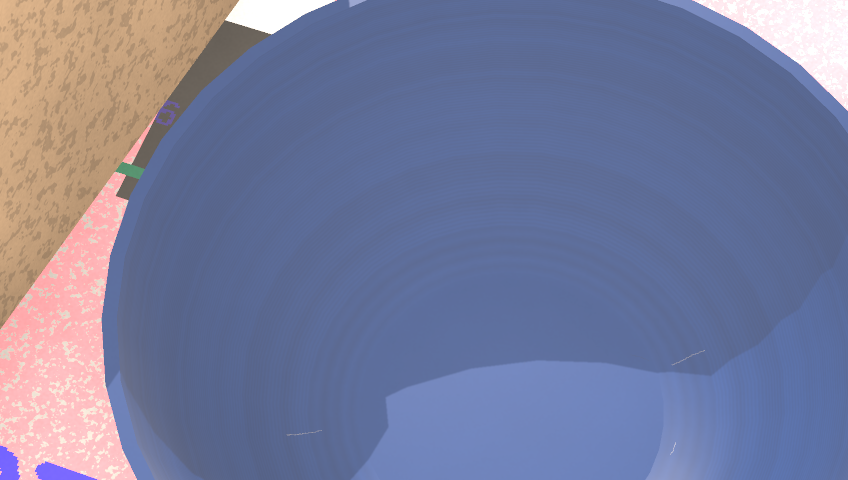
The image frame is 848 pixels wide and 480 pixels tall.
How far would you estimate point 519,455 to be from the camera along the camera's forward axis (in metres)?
0.45

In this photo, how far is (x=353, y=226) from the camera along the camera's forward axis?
463mm

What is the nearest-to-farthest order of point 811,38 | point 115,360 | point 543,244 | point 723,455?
point 115,360, point 723,455, point 543,244, point 811,38

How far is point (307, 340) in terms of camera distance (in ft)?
1.49

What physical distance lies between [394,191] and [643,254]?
5.8cm

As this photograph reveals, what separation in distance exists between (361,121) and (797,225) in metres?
0.10

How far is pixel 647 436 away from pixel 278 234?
9.2cm

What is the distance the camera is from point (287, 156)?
452 mm

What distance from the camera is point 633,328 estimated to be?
46.0 centimetres

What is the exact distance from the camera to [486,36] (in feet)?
1.49

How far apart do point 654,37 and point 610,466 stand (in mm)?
93

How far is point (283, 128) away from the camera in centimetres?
44.9

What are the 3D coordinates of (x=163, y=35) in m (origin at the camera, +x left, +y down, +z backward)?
(0.060, -0.047, -0.477)

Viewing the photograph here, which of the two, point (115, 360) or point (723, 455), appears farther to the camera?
point (723, 455)

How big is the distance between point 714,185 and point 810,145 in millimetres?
28

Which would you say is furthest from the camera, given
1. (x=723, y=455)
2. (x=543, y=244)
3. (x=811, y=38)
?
(x=811, y=38)

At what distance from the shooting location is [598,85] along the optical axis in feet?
1.51

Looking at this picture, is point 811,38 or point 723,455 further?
point 811,38

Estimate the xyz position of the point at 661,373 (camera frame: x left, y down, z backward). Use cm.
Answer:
(-5.2, 2.9, -45.4)

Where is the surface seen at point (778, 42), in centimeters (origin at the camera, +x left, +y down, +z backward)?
(-8.6, -4.8, -50.1)

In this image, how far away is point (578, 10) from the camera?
1.473ft

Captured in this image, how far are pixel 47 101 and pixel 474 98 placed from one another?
0.309ft

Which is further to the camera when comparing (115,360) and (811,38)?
(811,38)
